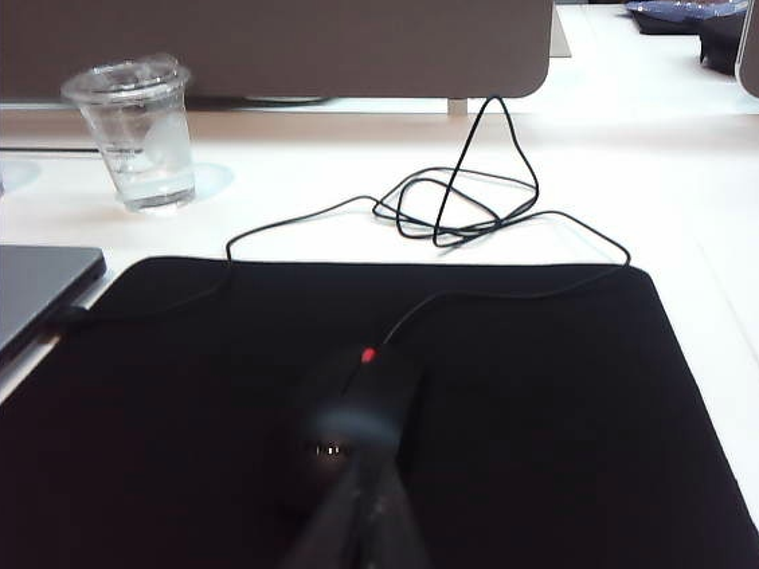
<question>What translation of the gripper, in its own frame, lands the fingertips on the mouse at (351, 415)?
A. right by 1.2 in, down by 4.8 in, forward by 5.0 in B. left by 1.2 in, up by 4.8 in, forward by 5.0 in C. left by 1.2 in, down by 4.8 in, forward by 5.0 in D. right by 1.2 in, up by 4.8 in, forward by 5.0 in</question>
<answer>C</answer>
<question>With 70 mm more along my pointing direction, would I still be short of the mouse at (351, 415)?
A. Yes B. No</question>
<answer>A</answer>
